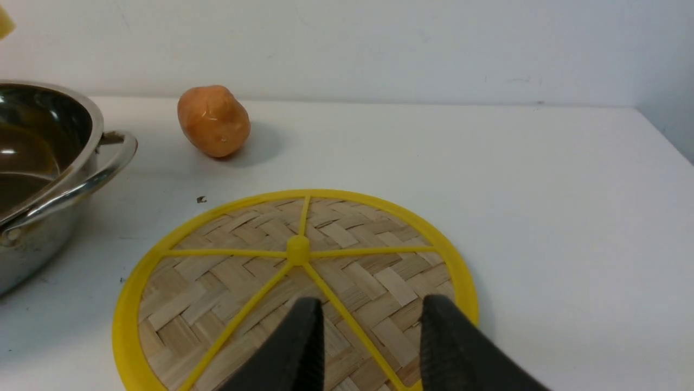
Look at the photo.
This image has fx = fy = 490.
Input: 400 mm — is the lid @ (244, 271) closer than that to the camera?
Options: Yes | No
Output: Yes
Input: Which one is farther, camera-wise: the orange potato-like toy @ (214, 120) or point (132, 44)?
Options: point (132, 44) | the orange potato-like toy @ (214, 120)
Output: point (132, 44)
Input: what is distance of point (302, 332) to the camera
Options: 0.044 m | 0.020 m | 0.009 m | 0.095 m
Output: 0.095 m
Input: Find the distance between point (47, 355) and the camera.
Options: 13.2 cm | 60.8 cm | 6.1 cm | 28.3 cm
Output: 28.3 cm
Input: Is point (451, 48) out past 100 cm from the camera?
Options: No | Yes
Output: No
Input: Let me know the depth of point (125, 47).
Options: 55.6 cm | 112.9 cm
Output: 55.6 cm
